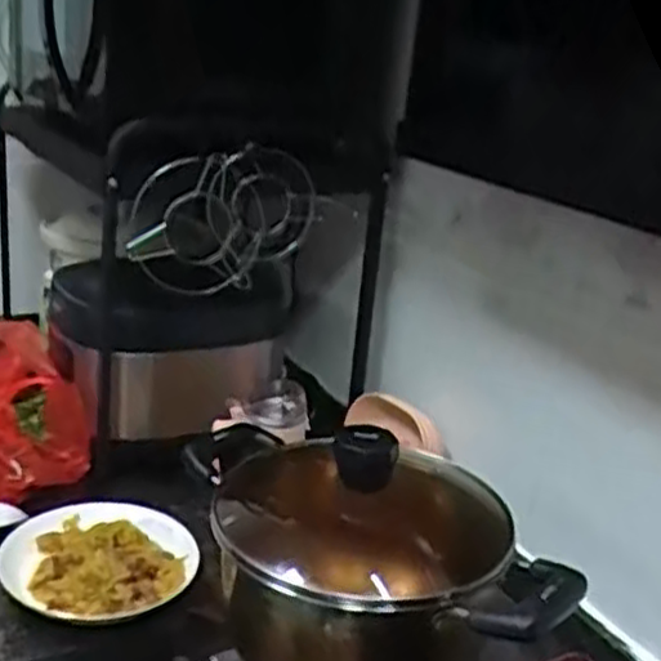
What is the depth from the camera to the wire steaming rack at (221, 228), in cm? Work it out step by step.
Edges: (126, 220), (318, 219)
Real size across the line of sight ≈ 20.5 cm
Size in the image = √((318 - 126)² + (220 - 219)²) = 192 px
Focal length ≈ 900 px
Distance from the camera = focal length × real size / size in the image = 900 × 20.5 / 192 = 96.1 cm
